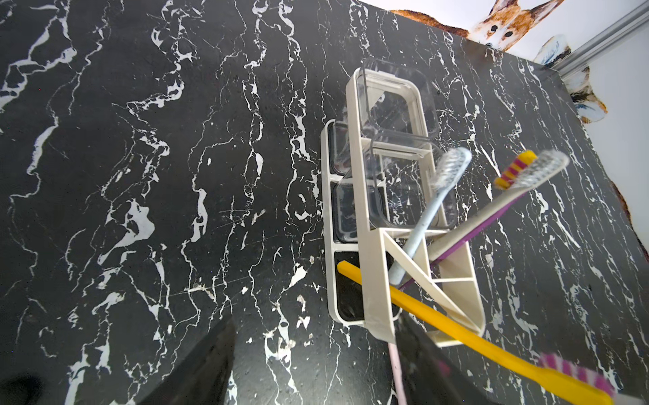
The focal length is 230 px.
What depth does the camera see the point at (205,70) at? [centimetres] Roughly 28.3 cm.
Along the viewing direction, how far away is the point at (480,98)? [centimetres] Roughly 44.4 cm.
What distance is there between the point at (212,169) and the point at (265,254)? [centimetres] Roughly 10.5 cm.
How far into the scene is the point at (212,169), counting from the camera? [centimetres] Roughly 24.9 cm.
